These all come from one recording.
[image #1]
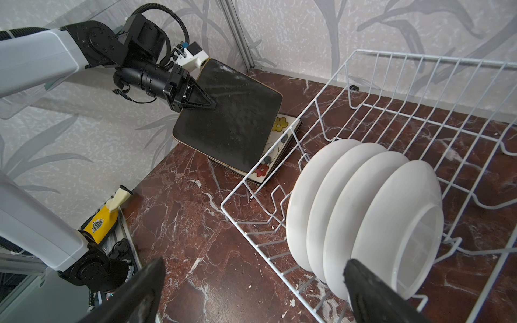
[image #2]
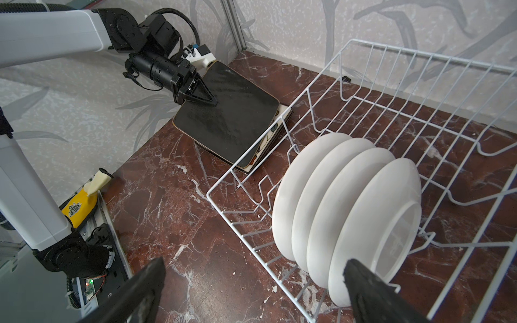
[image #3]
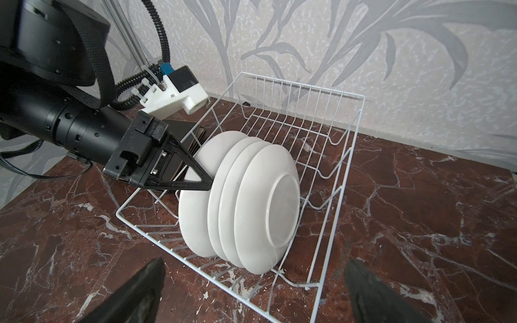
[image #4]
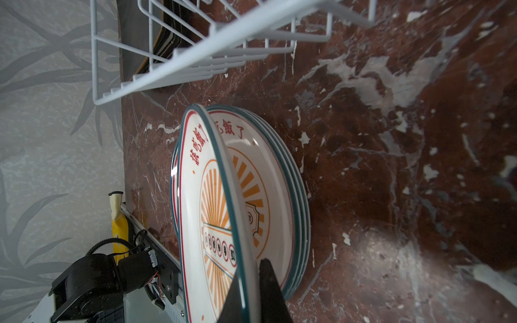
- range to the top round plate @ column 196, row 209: 204 mm
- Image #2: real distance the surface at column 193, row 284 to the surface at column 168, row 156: 352 mm
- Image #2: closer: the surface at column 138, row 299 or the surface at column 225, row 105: the surface at column 138, row 299
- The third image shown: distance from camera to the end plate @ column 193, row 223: 247 mm
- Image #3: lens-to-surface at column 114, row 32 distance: 634 mm
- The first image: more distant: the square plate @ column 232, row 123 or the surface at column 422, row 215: the square plate @ column 232, row 123
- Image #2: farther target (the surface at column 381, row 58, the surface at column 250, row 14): the surface at column 250, row 14
